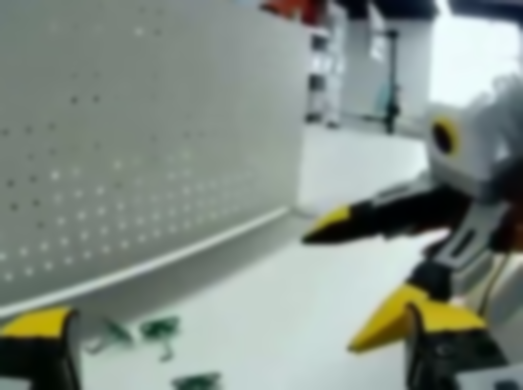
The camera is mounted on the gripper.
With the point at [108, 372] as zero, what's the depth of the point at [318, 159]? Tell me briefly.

by 89.3 cm

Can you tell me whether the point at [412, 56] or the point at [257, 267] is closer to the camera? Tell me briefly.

The point at [257, 267] is closest.

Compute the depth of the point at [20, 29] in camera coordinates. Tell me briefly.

Looks like 20.8 cm.

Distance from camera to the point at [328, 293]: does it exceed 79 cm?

No.

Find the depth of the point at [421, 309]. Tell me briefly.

The camera is 10.3 cm from the point at [421, 309].

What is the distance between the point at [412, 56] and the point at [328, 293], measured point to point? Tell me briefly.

~537.7 cm

